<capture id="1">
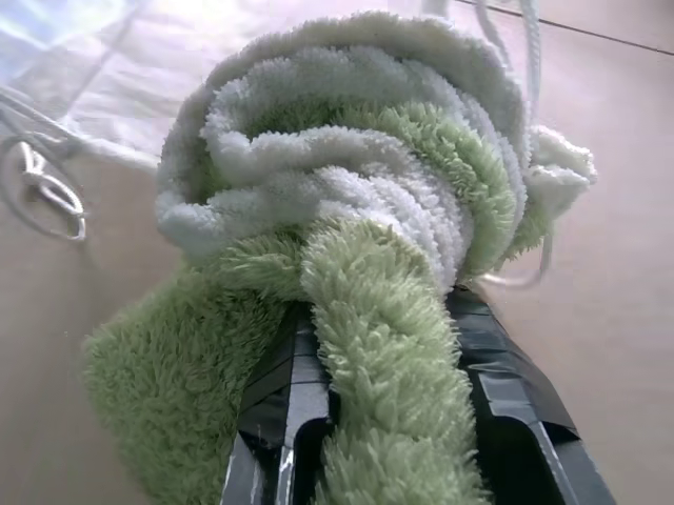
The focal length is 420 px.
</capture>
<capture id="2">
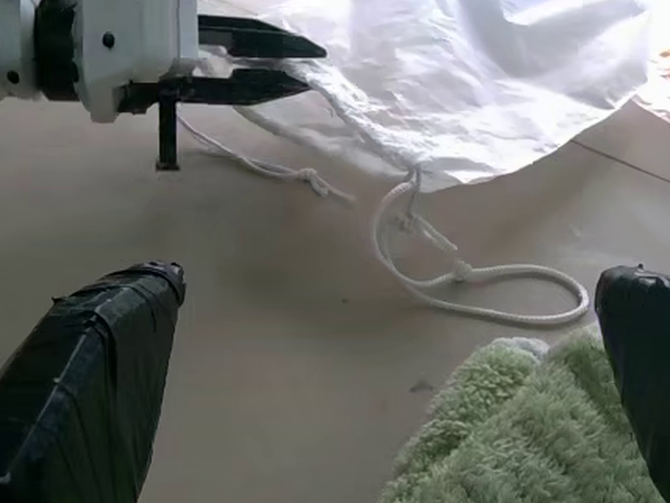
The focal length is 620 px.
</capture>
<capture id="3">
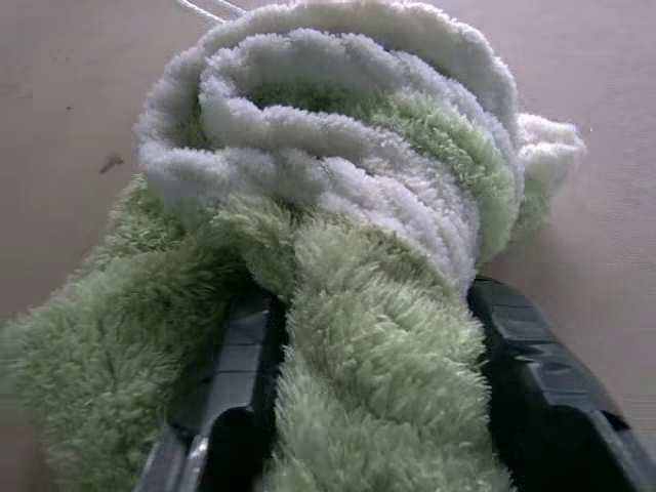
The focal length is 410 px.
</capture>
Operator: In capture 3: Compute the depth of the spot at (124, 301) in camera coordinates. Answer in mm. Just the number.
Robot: 74
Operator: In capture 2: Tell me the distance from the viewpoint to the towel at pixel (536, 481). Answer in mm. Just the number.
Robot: 146
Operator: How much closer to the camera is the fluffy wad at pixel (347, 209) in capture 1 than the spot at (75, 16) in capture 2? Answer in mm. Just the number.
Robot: 183
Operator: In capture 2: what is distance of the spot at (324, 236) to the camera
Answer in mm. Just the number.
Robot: 291
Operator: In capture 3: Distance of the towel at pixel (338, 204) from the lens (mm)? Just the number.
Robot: 66
